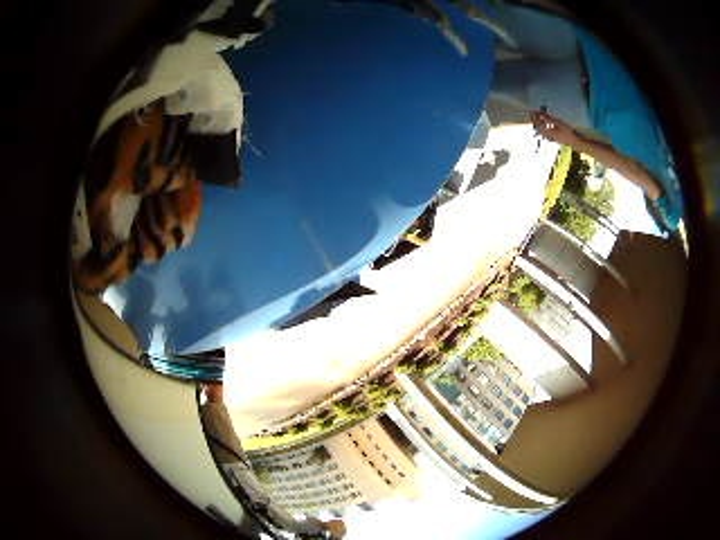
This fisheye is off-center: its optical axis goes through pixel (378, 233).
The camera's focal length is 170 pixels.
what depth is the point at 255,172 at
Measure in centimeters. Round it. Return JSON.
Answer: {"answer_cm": 12}
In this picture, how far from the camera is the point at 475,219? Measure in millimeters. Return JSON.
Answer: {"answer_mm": 2357}
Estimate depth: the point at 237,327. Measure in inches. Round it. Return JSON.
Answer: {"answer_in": 8}
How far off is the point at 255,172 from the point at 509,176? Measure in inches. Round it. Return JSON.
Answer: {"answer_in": 135}
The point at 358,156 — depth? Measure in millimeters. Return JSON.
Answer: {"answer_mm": 175}
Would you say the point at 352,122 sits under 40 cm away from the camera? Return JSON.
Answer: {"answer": true}
